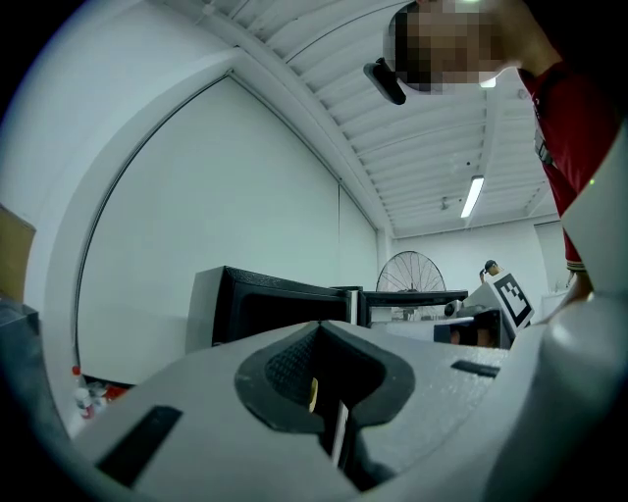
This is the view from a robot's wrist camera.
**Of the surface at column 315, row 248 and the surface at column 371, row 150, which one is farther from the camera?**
The surface at column 371, row 150.

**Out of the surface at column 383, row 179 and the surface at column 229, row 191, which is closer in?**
The surface at column 229, row 191.

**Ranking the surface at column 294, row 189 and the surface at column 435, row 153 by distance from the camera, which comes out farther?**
The surface at column 435, row 153.

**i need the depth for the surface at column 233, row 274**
0.20 meters.

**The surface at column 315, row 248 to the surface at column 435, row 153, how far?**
2.26 meters.

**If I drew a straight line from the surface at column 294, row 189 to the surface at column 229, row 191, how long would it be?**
0.60 meters.

